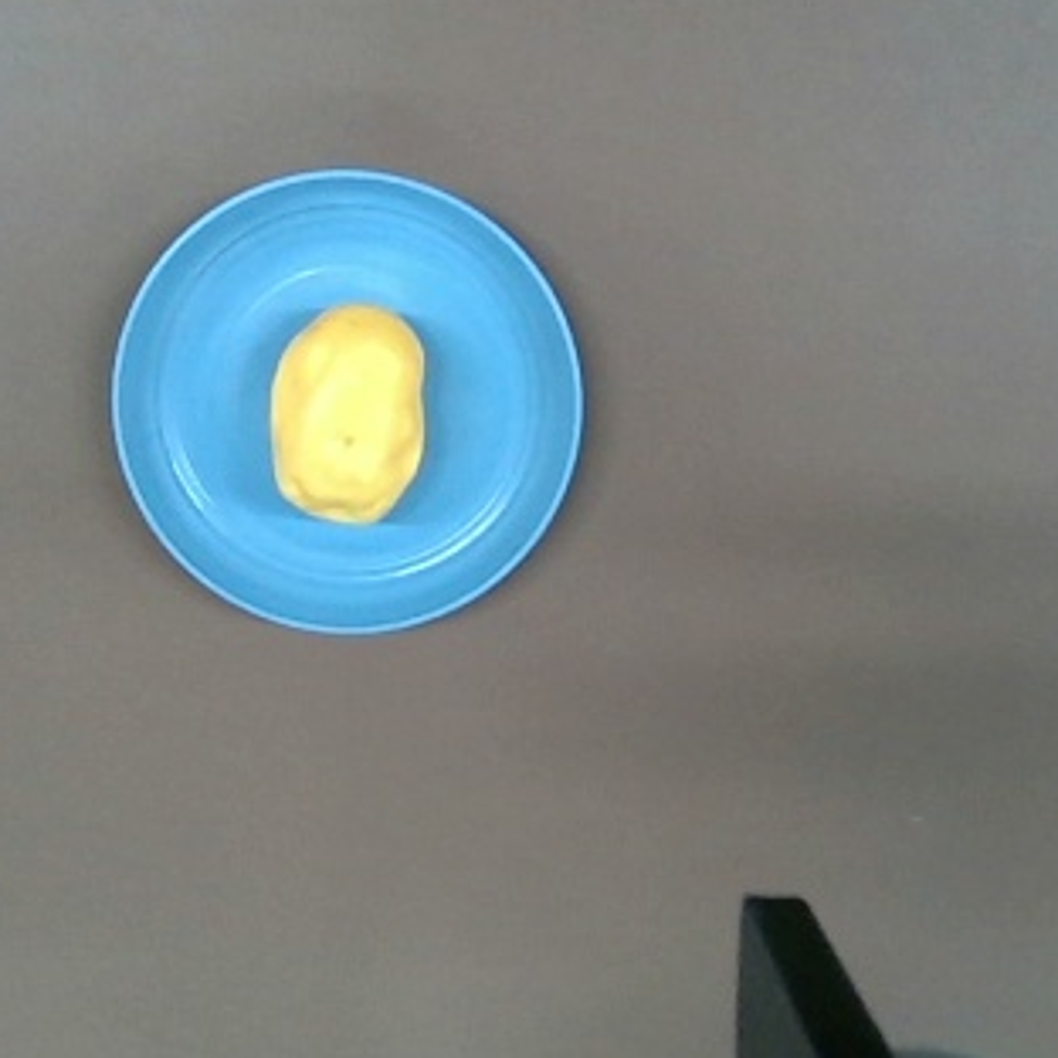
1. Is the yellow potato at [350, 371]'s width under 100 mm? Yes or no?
yes
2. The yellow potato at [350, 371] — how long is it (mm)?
87 mm
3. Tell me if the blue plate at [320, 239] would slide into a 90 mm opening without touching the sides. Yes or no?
no
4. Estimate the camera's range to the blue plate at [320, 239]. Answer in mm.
559 mm
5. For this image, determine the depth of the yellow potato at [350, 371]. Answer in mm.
524 mm
